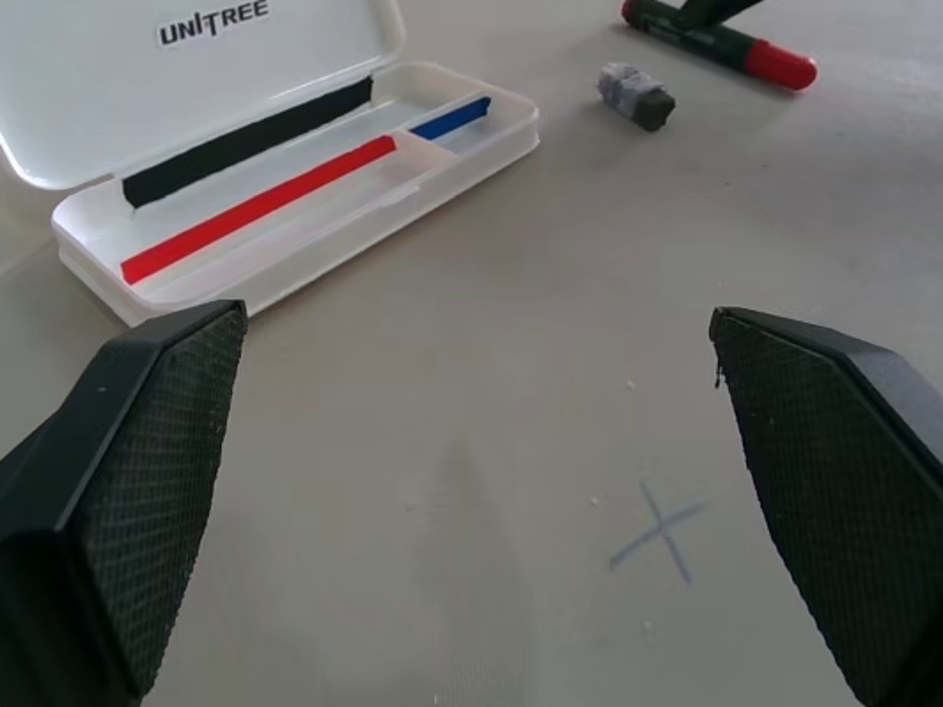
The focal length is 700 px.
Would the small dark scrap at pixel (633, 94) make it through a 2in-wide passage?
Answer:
yes
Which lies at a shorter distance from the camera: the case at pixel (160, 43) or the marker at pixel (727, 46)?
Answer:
the case
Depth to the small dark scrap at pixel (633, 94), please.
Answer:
~13in
